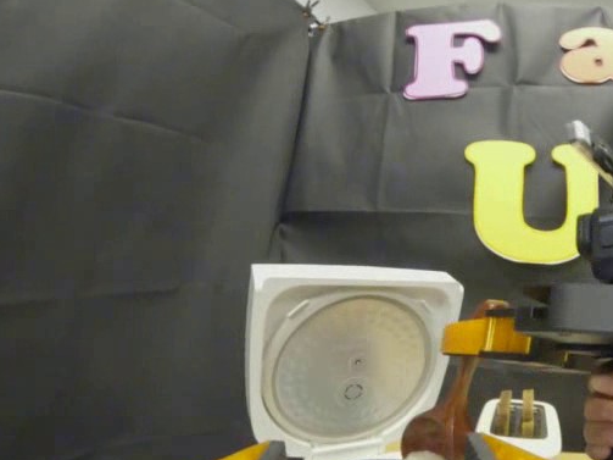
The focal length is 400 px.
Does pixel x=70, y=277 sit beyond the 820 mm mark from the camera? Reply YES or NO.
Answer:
NO.
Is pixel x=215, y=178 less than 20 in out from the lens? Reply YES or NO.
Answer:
NO.
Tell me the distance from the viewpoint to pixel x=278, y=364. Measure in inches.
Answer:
Depth: 14.4 in.
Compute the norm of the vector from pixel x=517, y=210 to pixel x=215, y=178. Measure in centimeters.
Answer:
Straight line: 72.2 cm.
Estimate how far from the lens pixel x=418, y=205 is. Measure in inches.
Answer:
It's roughly 36.5 in from the lens.
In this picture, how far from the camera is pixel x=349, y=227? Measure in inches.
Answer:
About 39.6 in.
